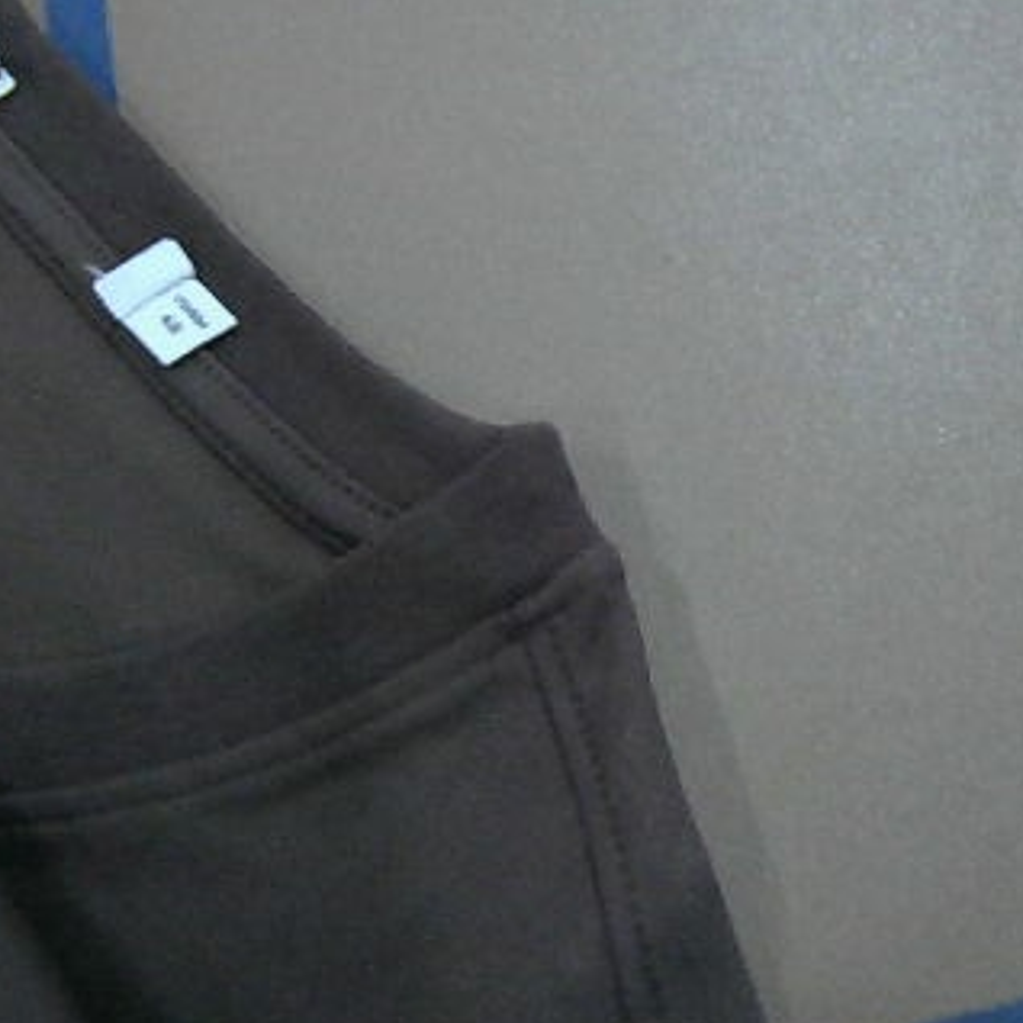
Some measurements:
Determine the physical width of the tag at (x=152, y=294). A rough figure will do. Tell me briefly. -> Looks like 1 centimeter.
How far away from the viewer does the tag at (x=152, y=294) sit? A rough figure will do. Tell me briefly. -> Estimated at 21 centimeters.
